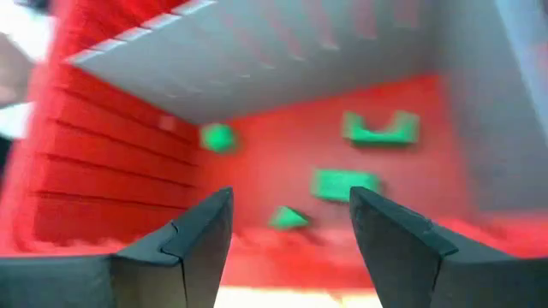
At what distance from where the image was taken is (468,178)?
0.814 feet

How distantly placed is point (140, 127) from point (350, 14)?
256 mm

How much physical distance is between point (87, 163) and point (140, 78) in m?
0.100

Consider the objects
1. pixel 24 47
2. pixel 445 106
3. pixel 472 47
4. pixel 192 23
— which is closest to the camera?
pixel 472 47

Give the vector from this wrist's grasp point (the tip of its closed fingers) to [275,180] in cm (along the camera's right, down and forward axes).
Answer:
(-0.8, 1.3, 23.7)

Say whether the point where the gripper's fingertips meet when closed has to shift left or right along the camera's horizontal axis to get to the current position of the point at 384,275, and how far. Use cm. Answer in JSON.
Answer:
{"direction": "right", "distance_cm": 2.2}

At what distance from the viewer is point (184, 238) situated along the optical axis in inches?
2.58

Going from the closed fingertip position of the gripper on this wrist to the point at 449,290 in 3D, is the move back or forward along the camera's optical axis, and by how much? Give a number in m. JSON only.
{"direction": "back", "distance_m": 0.054}

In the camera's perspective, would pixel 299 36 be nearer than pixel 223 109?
Yes

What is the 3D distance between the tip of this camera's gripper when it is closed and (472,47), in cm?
15.7

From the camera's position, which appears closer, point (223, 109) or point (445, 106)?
point (445, 106)

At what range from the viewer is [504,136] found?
0.145 m

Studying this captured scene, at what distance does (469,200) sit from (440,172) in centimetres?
3.5

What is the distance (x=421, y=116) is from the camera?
29.2 cm

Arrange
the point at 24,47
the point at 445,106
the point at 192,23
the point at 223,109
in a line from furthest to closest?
the point at 24,47, the point at 223,109, the point at 445,106, the point at 192,23

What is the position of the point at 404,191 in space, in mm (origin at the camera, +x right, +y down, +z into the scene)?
(132, 37, 279)

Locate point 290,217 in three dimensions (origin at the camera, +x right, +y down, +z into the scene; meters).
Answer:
(0.019, 0.068, 0.298)

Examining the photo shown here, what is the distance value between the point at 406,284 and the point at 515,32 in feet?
0.392

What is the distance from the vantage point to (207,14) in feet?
0.685

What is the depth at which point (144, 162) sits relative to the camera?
32.6 cm

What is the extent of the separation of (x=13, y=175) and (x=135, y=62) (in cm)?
13.9

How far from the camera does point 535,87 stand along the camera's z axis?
0.109 metres

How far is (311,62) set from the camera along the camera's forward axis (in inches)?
10.68

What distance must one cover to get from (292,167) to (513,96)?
235 mm

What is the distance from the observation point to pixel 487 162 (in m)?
0.183

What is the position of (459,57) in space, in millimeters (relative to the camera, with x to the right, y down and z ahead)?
(140, -73, 207)

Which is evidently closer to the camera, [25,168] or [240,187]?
[25,168]
